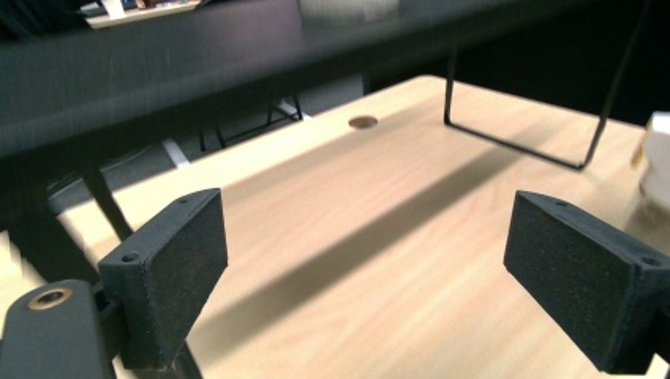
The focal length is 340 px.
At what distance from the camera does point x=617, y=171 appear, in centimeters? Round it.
37 centimeters.
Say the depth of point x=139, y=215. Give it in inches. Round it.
15 inches.
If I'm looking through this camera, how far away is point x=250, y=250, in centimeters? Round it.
33 centimeters.
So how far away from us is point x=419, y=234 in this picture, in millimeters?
322 millimeters.
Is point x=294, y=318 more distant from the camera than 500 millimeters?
Nope.
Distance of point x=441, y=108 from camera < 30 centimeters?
Nope.
